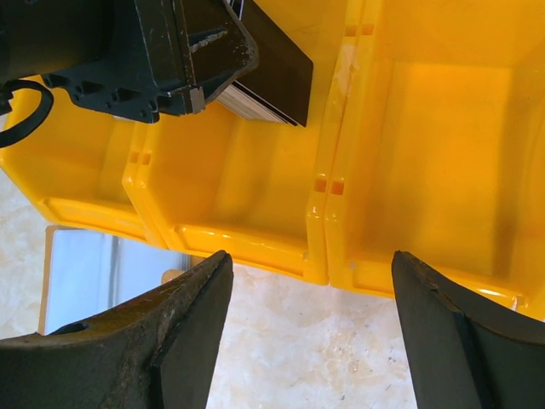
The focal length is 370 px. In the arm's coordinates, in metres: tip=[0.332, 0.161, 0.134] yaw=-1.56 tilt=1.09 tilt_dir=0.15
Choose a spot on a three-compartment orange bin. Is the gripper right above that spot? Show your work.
Three-compartment orange bin: at (435, 165)
Where the gripper would land: (344, 265)
Offset right in the image ≈ 0.056 m
Offset up in the image ≈ 0.070 m
Image right, in the arm's axes = (cos(yaw), sin(yaw)) = (cos(-1.56), sin(-1.56)) = (0.011, -1.000)
Image up, in the arm's axes = (-sin(yaw), cos(yaw)) = (1.000, 0.011)
Move = offset right × image right + offset up × image up = 0.056 × (0.011, -1.000) + 0.070 × (1.000, 0.011) = (0.071, -0.055) m
Goal = tip + move = (0.332, 0.161) + (0.071, -0.055) = (0.403, 0.106) m
Length of the move = √(0.071² + (-0.055)²) = 0.090 m
Lined up (within 0.02 m)? 0.090 ≥ 0.02, so no
